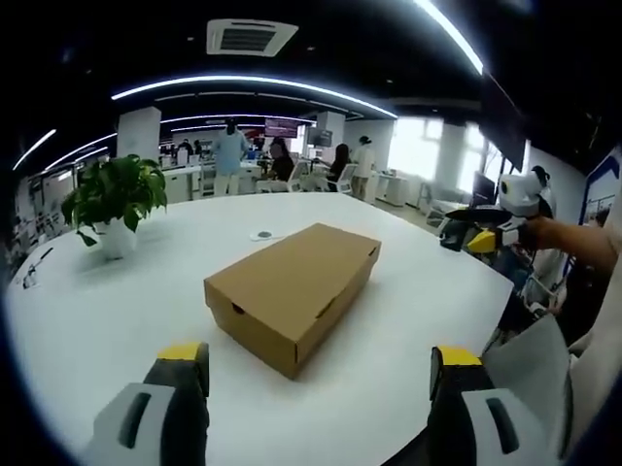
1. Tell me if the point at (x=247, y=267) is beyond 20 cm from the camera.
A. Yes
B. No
A.
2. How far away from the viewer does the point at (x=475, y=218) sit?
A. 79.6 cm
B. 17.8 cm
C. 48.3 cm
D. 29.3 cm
D.
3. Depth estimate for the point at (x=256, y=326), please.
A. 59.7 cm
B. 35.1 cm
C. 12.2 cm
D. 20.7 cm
D.
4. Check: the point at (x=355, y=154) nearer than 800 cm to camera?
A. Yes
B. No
A.
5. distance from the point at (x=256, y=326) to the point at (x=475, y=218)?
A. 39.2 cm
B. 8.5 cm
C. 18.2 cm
A.
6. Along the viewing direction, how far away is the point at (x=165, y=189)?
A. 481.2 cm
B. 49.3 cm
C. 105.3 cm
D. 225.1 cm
D.
